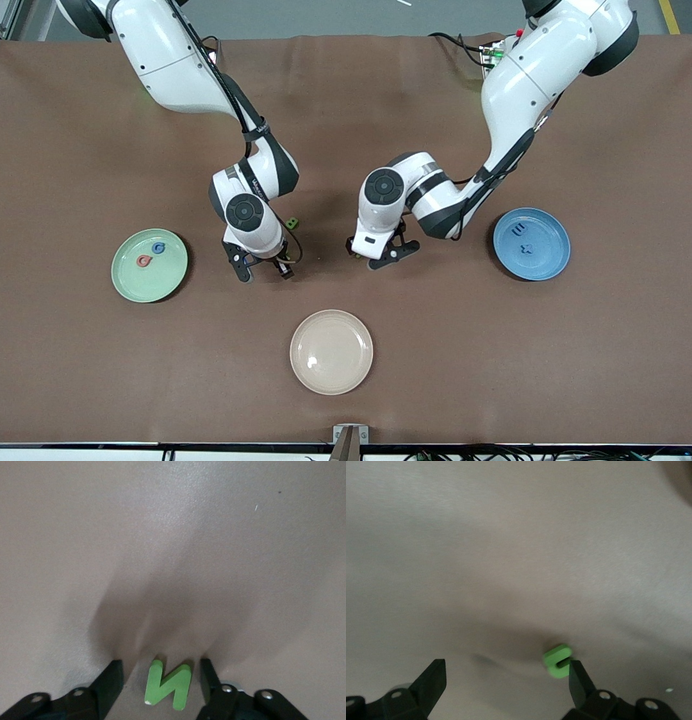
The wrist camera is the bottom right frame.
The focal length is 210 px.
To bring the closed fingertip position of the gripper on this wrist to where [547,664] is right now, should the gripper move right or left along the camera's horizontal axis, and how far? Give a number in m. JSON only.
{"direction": "right", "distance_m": 0.032}

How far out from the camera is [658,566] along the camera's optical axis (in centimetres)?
16.4

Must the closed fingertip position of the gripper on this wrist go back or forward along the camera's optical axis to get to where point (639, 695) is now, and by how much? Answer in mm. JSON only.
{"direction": "forward", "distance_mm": 19}

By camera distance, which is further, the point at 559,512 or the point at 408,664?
the point at 408,664

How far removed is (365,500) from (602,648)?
220 mm

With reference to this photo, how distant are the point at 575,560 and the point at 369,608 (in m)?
0.172

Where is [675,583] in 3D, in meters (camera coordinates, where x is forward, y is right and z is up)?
(0.166, 0.124, 0.007)

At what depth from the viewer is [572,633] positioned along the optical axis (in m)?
0.174

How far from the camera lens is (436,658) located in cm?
17.8

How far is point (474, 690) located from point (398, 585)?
0.363ft

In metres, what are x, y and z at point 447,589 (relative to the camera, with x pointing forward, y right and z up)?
(0.168, -0.059, 0.003)

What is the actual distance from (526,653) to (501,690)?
0.136 feet

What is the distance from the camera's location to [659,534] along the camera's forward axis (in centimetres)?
16.0

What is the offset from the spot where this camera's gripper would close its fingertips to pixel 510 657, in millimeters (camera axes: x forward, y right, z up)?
(13, 2, 7)

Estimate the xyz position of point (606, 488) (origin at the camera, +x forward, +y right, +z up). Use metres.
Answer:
(0.155, 0.064, 0.078)

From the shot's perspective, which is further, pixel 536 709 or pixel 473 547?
pixel 536 709

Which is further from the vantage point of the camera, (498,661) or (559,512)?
(498,661)

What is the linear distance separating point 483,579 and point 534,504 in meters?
0.069

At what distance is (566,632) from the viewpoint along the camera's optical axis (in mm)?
174

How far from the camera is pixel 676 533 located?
0.160m

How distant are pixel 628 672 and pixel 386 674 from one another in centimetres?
21.0

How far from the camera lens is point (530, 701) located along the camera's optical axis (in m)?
0.185

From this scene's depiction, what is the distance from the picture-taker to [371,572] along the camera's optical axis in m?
0.166

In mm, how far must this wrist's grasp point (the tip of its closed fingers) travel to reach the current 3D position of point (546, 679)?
39

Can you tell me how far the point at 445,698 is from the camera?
0.185m
